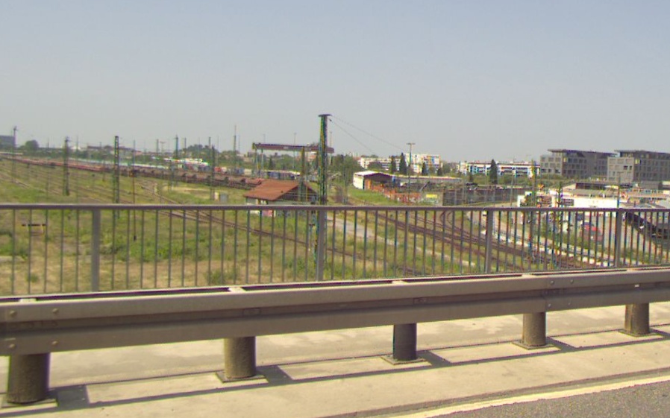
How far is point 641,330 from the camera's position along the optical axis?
22.5 feet

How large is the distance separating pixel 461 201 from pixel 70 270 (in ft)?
197

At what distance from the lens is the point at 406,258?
77776mm

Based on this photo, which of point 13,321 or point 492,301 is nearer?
point 492,301

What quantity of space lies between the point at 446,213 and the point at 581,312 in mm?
2245

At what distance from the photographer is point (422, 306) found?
18.7 feet

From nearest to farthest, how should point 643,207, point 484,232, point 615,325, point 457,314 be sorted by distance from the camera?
point 457,314 → point 615,325 → point 484,232 → point 643,207

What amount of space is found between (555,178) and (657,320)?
178ft

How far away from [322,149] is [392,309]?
62990mm

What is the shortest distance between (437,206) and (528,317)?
9.66 ft

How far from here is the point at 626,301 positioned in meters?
7.01

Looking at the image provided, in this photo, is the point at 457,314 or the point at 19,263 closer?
the point at 457,314

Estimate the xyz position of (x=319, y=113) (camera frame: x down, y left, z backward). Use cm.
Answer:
(-840, 116, -6791)

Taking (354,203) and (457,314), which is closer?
(457,314)

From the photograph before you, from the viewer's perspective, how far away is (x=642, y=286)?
6608 millimetres

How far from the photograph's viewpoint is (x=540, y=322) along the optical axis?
693 cm

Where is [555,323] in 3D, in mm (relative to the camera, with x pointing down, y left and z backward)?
(1100, -2203, -7091)

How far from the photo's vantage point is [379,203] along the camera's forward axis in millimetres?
8739

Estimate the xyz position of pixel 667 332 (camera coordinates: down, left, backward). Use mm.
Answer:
(1165, -3243, -6803)

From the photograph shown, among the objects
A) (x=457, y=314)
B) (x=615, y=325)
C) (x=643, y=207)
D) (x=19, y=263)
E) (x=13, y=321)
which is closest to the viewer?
(x=457, y=314)

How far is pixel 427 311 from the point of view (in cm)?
565

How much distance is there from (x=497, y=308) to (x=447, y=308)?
0.50 m

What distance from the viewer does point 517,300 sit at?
5982 mm
